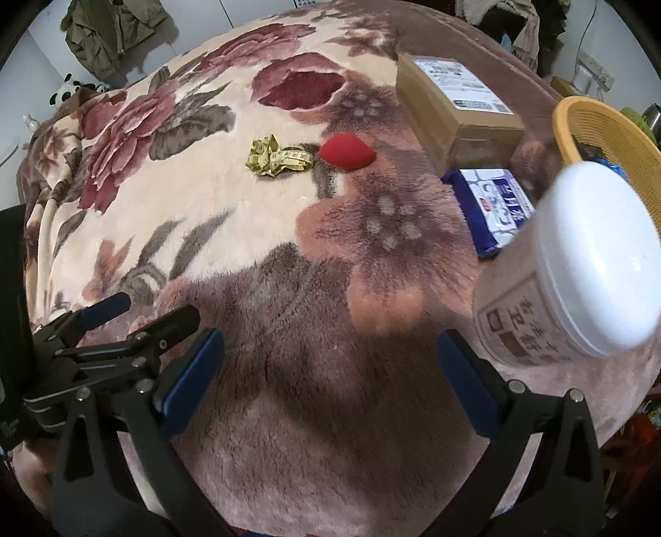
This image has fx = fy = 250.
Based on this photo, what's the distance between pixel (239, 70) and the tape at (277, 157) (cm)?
40.4 centimeters.
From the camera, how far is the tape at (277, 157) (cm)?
26.1 centimeters.
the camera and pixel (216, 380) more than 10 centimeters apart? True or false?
True.
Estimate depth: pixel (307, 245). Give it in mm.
237 millimeters.
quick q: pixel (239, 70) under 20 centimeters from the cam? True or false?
False.
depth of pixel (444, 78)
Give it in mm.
206 millimeters.
